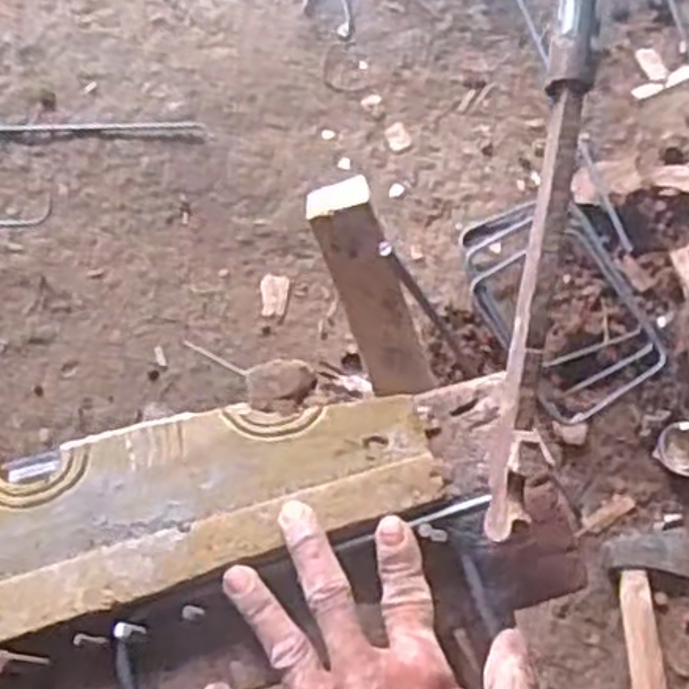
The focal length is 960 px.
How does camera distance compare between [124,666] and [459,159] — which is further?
[459,159]

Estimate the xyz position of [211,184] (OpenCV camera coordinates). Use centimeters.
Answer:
(-18.7, -22.4, 134.9)

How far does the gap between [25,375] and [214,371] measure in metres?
0.253

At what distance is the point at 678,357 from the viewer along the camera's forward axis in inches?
51.56

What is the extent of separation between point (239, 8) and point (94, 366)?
59.8cm

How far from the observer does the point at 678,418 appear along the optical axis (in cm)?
130.4

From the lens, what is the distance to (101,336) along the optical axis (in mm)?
1296

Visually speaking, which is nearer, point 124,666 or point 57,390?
point 124,666

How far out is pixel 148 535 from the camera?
457 mm

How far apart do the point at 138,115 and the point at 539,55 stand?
62.0cm

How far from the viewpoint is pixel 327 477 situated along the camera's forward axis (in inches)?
18.31

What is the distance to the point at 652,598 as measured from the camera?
1.231 metres

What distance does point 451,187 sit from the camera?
1392 millimetres

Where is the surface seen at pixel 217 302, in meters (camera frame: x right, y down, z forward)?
(-0.173, -0.057, 1.307)

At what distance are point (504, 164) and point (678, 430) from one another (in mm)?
452

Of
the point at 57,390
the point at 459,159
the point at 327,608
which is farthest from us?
the point at 459,159

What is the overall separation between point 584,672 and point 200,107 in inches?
36.52

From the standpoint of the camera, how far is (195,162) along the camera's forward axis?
1.355 metres

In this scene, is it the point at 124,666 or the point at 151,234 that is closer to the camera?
the point at 124,666

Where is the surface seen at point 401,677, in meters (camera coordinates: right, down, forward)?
(0.023, 0.133, 0.382)

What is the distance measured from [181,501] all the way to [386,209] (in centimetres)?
97.2

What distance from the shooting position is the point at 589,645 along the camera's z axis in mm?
1220

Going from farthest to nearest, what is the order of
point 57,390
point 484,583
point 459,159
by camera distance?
point 459,159, point 57,390, point 484,583
